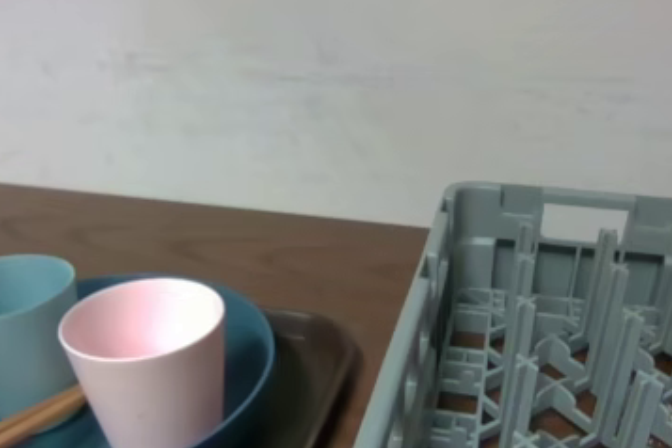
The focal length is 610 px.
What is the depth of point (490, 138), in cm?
57.2
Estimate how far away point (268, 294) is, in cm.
50.2
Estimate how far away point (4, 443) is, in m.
0.28
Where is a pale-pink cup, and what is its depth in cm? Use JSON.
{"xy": [144, 328], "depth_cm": 32.4}
